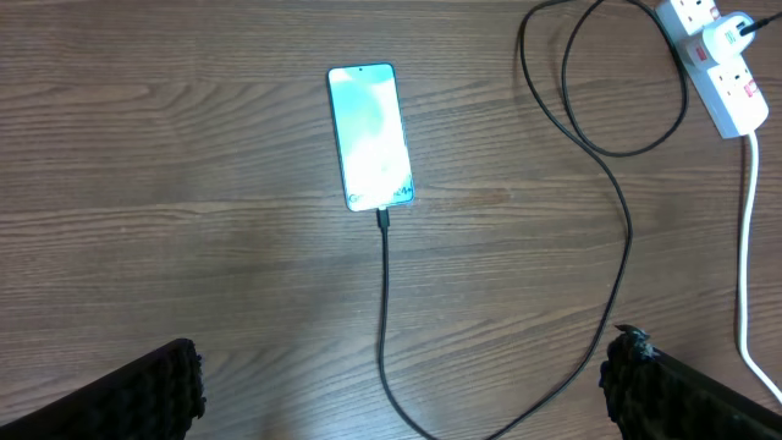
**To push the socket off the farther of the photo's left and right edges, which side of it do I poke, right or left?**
right

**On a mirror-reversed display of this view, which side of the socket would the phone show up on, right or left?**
right

